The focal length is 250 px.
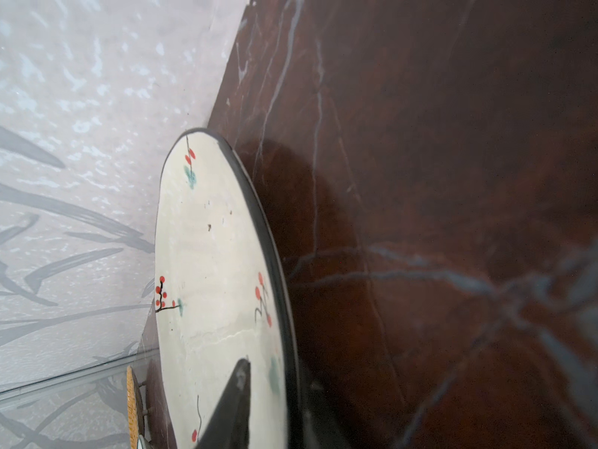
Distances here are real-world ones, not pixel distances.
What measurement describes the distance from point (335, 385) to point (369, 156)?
0.069 meters

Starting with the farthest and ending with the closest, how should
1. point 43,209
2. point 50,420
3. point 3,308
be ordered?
point 50,420 → point 3,308 → point 43,209

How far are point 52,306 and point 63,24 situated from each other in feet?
1.279

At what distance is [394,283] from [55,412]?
92.9cm

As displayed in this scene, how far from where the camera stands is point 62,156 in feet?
0.580

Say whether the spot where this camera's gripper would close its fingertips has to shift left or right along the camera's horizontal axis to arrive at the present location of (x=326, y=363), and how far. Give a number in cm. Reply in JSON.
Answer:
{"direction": "right", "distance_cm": 1.9}

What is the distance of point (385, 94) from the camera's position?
2.73 inches

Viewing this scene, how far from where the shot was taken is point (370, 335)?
0.075m

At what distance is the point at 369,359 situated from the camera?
7.6 cm

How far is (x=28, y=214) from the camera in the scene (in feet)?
0.667

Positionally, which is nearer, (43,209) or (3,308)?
(43,209)

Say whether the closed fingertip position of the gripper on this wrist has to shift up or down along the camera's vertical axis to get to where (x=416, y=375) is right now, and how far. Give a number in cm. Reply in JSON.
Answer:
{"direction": "up", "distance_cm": 1.6}

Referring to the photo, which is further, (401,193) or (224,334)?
(224,334)

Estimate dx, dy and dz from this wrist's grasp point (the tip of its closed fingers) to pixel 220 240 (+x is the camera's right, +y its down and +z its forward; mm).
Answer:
(-33, -43, 39)

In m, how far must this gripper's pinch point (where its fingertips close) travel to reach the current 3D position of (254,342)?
0.018

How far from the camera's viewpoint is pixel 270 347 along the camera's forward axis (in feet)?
0.317

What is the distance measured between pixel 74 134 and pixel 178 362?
181mm

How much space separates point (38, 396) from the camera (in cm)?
56.4

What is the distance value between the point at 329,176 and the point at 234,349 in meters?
0.098

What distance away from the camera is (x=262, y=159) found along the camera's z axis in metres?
0.115

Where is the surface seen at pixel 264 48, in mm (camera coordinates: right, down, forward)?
(-16, -72, 110)

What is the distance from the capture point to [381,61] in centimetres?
7.0

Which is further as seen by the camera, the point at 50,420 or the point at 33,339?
the point at 50,420

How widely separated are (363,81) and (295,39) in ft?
0.126

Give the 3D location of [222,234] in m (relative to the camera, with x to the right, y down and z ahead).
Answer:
(-0.041, 0.005, 0.129)

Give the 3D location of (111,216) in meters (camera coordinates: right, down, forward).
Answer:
(-0.200, -0.008, 0.246)

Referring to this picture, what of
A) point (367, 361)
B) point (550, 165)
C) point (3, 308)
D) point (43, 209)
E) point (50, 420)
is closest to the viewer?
point (550, 165)
